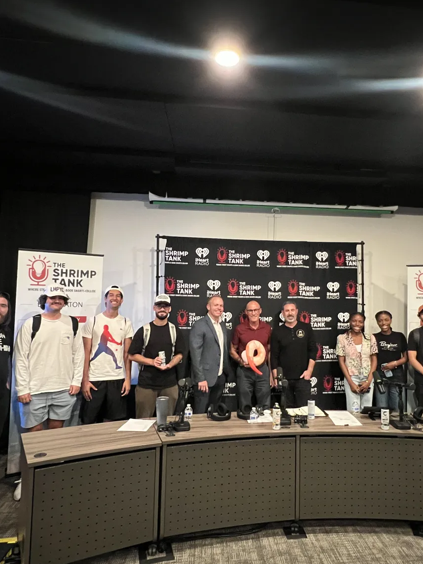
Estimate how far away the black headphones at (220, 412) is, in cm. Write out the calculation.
Opposite edges: (206, 412), (231, 412)
Physical span ≈ 19.1 cm
Apparent span = 231 - 206 = 25 px
Focal length ≈ 380 px
Distance = focal length · physical span / apparent span = 380 · 19.1 / 25 = 290.3 cm
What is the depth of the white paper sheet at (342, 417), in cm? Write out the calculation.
Opposite edges: (326, 412), (362, 424)
Physical span ≈ 29.8 cm
Apparent span = √((362 - 326)² + (424 - 412)²) = 38 px
Distance = focal length · physical span / apparent span = 380 · 29.8 / 38 = 298.0 cm
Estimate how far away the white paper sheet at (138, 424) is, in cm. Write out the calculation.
Opposite edges: (117, 431), (154, 421)
Physical span ≈ 27.5 cm
Apparent span = √((154 - 117)² + (431 - 421)²) = 38 px
Distance = focal length · physical span / apparent span = 380 · 27.5 / 38 = 275.0 cm
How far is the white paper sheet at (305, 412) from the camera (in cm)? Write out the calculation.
Opposite edges: (287, 411), (323, 411)
Physical span ≈ 29.4 cm
Apparent span = 323 - 287 = 36 px
Distance = focal length · physical span / apparent span = 380 · 29.4 / 36 = 310.3 cm
